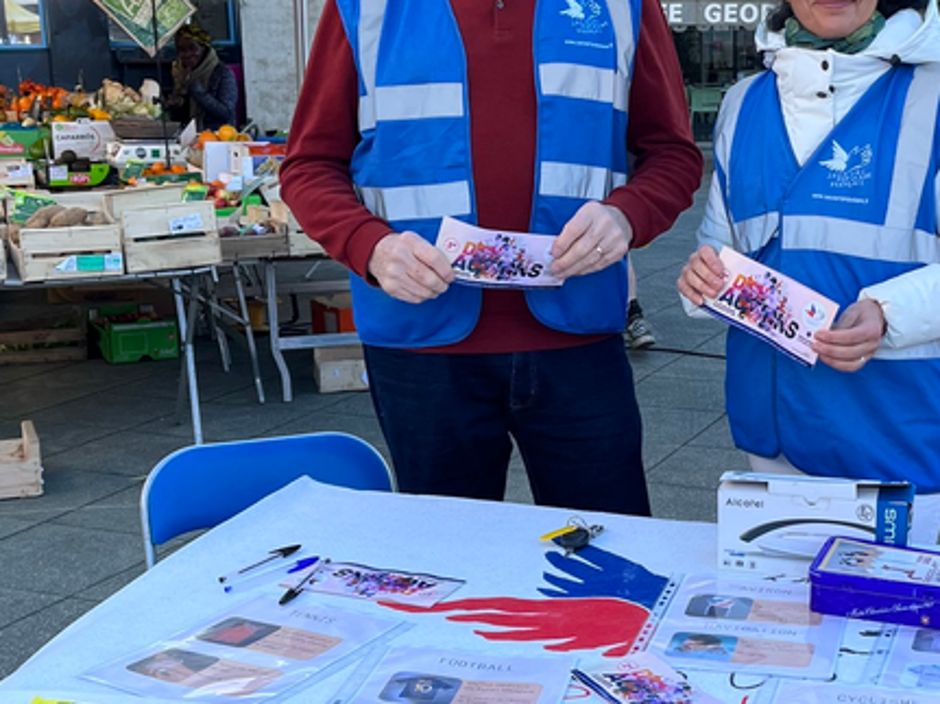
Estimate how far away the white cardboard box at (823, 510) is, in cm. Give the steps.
Opposite edges: (717, 518), (908, 537)
True size ≈ 26.2 cm
Size in the image = sqrt((908 - 717)^2 + (537 - 518)^2) = 192 px
Focal length ≈ 1450 px
Distance from the camera = focal length * true size / size in the image = 1450 * 26.2 / 192 = 197.9 cm
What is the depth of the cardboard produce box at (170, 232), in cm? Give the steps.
Opposite edges: (123, 243), (218, 232)
True size ≈ 37.2 cm
Size in the image = sqrt((218 - 123)^2 + (243 - 232)^2) = 96 px
Distance from the camera = focal length * true size / size in the image = 1450 * 37.2 / 96 = 561.9 cm
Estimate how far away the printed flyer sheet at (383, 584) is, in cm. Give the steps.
Opposite edges: (306, 574), (452, 596)
True size ≈ 20.2 cm
Size in the image = sqrt((452 - 306)^2 + (596 - 574)^2) = 148 px
Distance from the camera = focal length * true size / size in the image = 1450 * 20.2 / 148 = 197.9 cm
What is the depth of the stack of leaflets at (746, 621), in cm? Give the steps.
Opposite edges: (661, 618), (842, 634)
True size ≈ 22.8 cm
Size in the image = sqrt((842 - 661)^2 + (634 - 618)^2) = 182 px
Distance from the camera = focal length * true size / size in the image = 1450 * 22.8 / 182 = 181.6 cm
